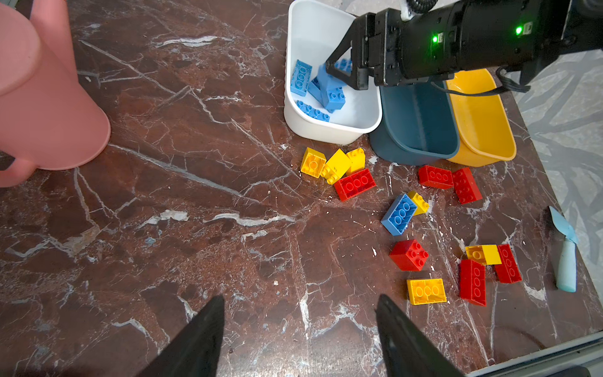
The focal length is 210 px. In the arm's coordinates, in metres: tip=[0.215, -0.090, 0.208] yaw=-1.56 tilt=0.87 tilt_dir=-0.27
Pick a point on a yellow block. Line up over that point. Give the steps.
Yellow block: at (480, 256)
Spot straight below the gripper: (252, 284)
Offset right in the picture ≈ 0.400 m
Offset up in the picture ≈ 0.036 m
Picture right, in the arm's axes = (cos(yaw), sin(yaw)) = (cos(-1.56), sin(-1.56)) = (0.011, -1.000)
Picture up, in the arm's axes = (-sin(yaw), cos(yaw)) = (1.000, 0.011)
Move = offset right × picture right + offset up × picture up = 0.400 × (0.011, -1.000) + 0.036 × (1.000, 0.011) = (0.040, -0.400) m
Target = tip + move = (0.215, -0.090) + (0.040, -0.400) = (0.255, -0.490) m
Length of the move = √(0.040² + (-0.400)²) = 0.402 m
Lined up before moving (within 0.02 m)? 0.402 ≥ 0.02, so no
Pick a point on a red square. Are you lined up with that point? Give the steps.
Red square: at (410, 255)
Spot straight below the gripper: (252, 284)
Offset right in the picture ≈ 0.224 m
Offset up in the picture ≈ 0.034 m
Picture right, in the arm's axes = (cos(yaw), sin(yaw)) = (cos(-1.56), sin(-1.56)) = (0.011, -1.000)
Picture up, in the arm's axes = (-sin(yaw), cos(yaw)) = (1.000, 0.011)
Move = offset right × picture right + offset up × picture up = 0.224 × (0.011, -1.000) + 0.034 × (1.000, 0.011) = (0.036, -0.224) m
Target = tip + move = (0.215, -0.090) + (0.036, -0.224) = (0.251, -0.314) m
Length of the move = √(0.036² + (-0.224)²) = 0.227 m
Lined up (within 0.02 m)? 0.227 ≥ 0.02, so no
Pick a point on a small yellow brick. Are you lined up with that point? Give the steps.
Small yellow brick: at (419, 202)
Spot straight below the gripper: (252, 284)
Offset right in the picture ≈ 0.273 m
Offset up in the picture ≈ 0.118 m
Picture right, in the arm's axes = (cos(yaw), sin(yaw)) = (cos(-1.56), sin(-1.56)) = (0.011, -1.000)
Picture up, in the arm's axes = (-sin(yaw), cos(yaw)) = (1.000, 0.011)
Move = offset right × picture right + offset up × picture up = 0.273 × (0.011, -1.000) + 0.118 × (1.000, 0.011) = (0.121, -0.272) m
Target = tip + move = (0.215, -0.090) + (0.121, -0.272) = (0.336, -0.362) m
Length of the move = √(0.121² + (-0.272)²) = 0.298 m
Lined up (within 0.02 m)? 0.298 ≥ 0.02, so no
